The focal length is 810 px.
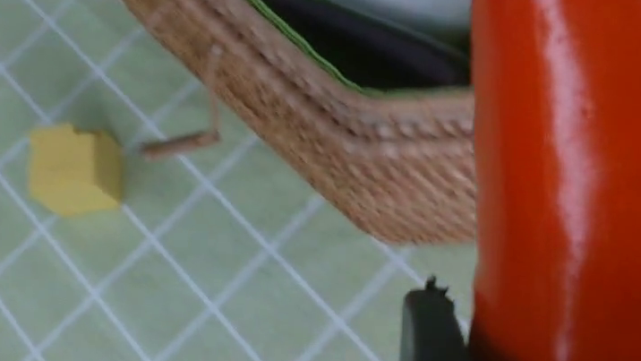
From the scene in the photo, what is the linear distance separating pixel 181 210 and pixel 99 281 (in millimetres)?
54

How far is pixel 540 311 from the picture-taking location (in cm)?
9.2

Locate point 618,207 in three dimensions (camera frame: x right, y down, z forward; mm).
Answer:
(31, 3, 89)

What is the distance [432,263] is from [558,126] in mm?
290

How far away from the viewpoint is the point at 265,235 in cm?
39.5

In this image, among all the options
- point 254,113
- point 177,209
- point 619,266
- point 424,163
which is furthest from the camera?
point 177,209

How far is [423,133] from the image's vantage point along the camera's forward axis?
27.7cm

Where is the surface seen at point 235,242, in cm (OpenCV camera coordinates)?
(-4.1, 3.0, 39.7)

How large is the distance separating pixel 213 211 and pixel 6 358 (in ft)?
0.410

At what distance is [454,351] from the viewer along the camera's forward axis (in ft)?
0.328

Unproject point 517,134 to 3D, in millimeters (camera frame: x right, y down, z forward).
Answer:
(22, -5, 94)

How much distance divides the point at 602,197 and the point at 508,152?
0.037 ft

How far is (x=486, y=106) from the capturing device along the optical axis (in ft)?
0.323

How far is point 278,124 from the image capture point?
0.330 metres

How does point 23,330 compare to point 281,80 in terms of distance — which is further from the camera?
point 23,330

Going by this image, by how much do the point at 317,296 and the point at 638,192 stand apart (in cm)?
29.8

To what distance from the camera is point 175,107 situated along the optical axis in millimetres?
428

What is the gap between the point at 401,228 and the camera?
1.143ft

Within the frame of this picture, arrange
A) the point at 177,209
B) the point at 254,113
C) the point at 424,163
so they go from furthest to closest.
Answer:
the point at 177,209 > the point at 254,113 > the point at 424,163

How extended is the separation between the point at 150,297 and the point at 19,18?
19.6cm

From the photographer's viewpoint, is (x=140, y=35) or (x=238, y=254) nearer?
(x=238, y=254)

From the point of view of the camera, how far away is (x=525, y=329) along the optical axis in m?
0.094

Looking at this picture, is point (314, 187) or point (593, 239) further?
point (314, 187)
